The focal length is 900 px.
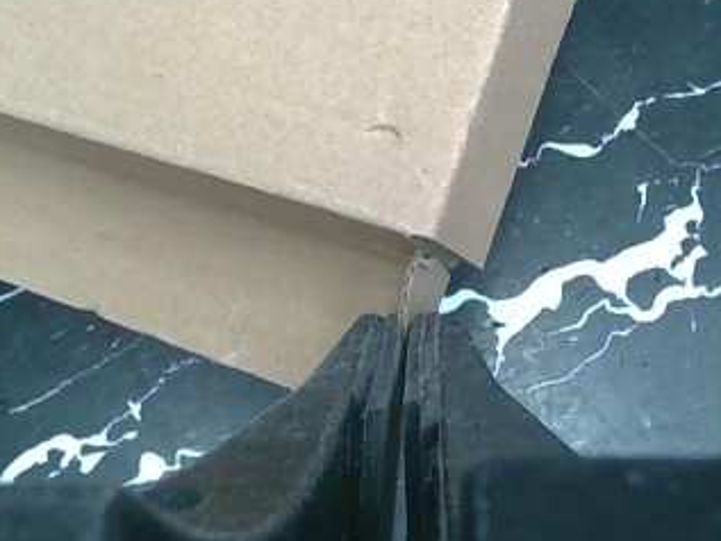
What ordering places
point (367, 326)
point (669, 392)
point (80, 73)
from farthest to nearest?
point (669, 392), point (80, 73), point (367, 326)

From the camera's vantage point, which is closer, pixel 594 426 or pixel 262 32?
pixel 262 32

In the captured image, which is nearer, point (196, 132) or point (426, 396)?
point (426, 396)

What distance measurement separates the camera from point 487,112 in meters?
0.145

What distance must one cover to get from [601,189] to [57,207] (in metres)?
0.133

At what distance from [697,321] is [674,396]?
0.020 metres

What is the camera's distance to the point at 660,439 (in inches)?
8.47

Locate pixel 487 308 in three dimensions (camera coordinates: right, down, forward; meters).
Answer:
(0.033, 0.010, 0.228)

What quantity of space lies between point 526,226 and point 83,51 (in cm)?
12.0

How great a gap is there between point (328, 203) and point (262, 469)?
0.213ft

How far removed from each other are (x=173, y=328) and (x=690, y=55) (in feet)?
0.518

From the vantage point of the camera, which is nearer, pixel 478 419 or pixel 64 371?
pixel 478 419

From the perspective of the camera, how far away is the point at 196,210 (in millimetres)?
182

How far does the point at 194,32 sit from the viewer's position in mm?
154

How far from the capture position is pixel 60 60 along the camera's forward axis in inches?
6.38

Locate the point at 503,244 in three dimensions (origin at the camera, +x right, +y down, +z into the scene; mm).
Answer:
(38, -7, 232)

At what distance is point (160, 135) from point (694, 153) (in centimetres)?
14.6

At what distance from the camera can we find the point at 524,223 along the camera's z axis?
23.2 centimetres

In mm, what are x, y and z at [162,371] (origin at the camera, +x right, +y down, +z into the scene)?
(-49, 25, 234)

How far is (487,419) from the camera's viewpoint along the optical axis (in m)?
0.096

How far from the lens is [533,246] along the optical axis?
231mm

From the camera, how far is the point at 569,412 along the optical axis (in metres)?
0.219

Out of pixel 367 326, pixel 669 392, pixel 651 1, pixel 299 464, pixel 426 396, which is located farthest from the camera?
pixel 651 1
